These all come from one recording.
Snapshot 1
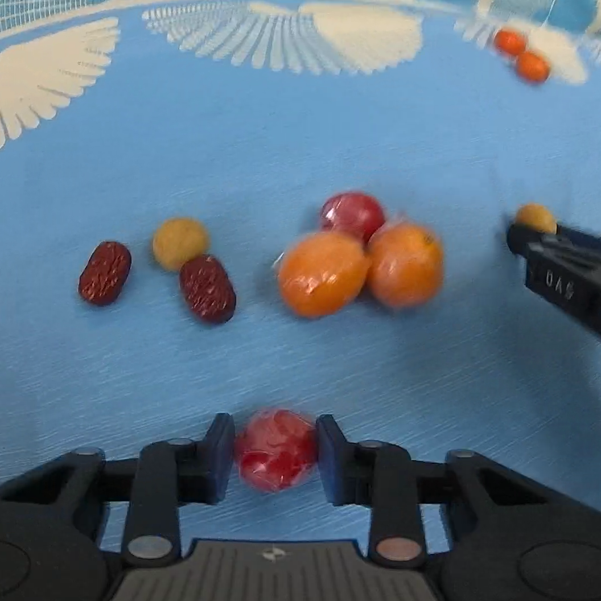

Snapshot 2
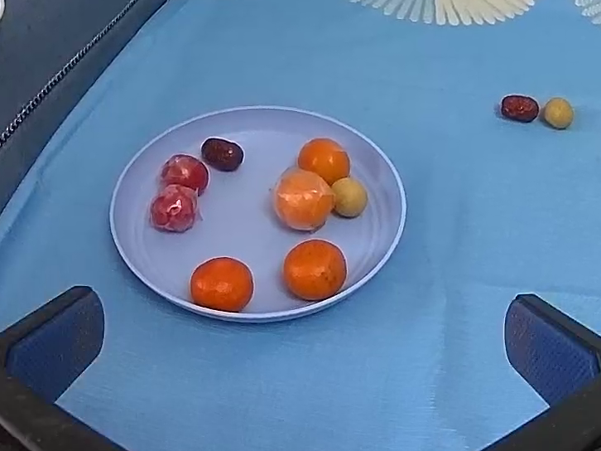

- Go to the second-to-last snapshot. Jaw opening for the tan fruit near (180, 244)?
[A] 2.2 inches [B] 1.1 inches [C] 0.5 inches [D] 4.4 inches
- [B]
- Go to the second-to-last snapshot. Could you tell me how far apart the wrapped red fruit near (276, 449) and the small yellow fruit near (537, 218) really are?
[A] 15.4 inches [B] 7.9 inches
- [B]
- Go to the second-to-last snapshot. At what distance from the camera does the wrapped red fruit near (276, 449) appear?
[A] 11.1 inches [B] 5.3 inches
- [B]
